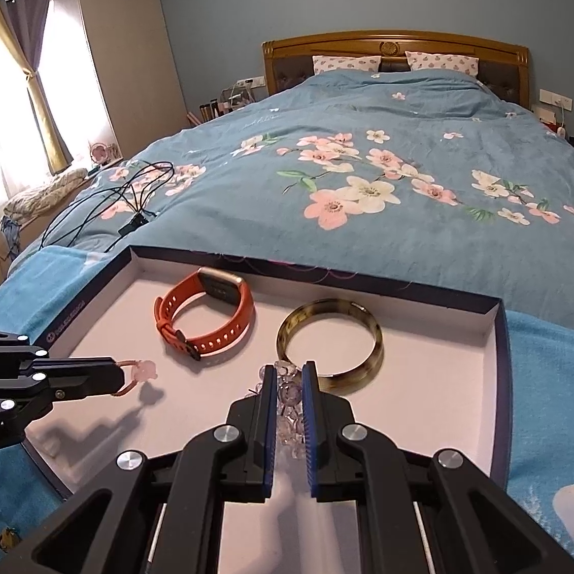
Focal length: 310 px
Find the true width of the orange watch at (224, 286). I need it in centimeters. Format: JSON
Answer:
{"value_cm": 6}
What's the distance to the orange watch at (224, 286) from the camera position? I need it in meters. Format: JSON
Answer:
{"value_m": 0.21}
